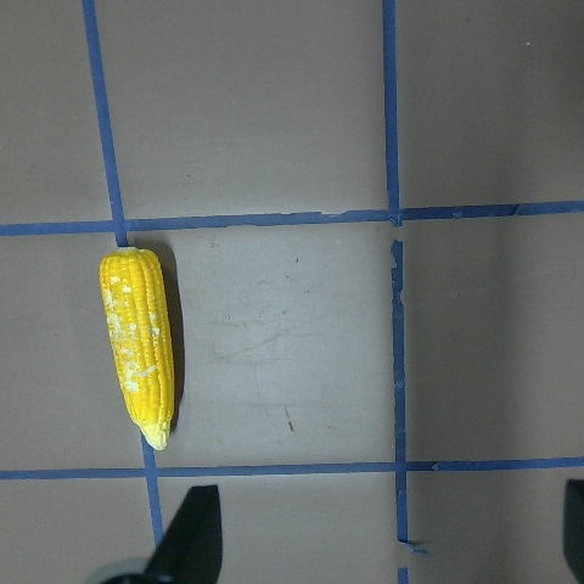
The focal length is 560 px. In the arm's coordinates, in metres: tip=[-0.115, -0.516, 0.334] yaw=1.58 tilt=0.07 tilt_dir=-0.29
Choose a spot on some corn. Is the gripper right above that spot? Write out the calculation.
Corn: pixel (138, 343)
Going straight down, the gripper lands at: (369, 289)
Offset right in the image ~ -0.188 m
Offset up in the image ~ -0.033 m
Image right, in the arm's axes = (cos(yaw), sin(yaw)) = (cos(1.58), sin(1.58)) = (-0.009, 1.000)
Image up, in the arm's axes = (-sin(yaw), cos(yaw)) = (-1.000, -0.009)
Move = offset right * image right + offset up * image up = -0.188 * (-0.009, 1.000) + (-0.033) * (-1.000, -0.009) = (0.035, -0.188) m
Goal = tip + move = (-0.115, -0.516) + (0.035, -0.188) = (-0.080, -0.704) m
Distance to move = sqrt(0.035**2 + (-0.188)**2) = 0.191 m
Lined up (within 0.02 m)? 0.191 >= 0.02, so no
